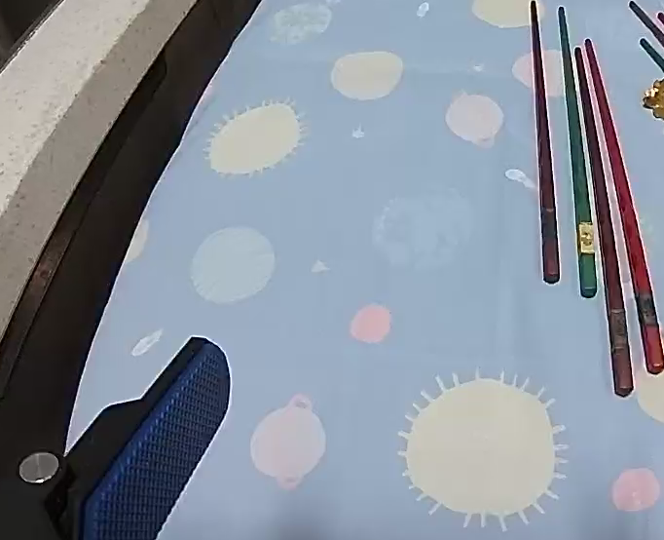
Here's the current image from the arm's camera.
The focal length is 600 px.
1. Find which of the spot at (284,210) and the spot at (208,375) lies farther from the camera.
Probably the spot at (284,210).
2. how far away is the spot at (333,518) from the camera in this shot
Answer in mm.
236 millimetres.
3. How far is the spot at (208,375) away from the spot at (556,112) in mm?
Around 287 millimetres, point to point.
4. Which of the two, the spot at (190,22) or the spot at (458,339), is further from the camera?
The spot at (190,22), by depth.
5. Not the pixel distance, the real one: how far is the spot at (190,22) from the spot at (363,312) in mm?
Looks like 319 millimetres.
6. Is the spot at (556,112) nearer than 100 millimetres to the camera or not? Reply YES or NO.
NO.
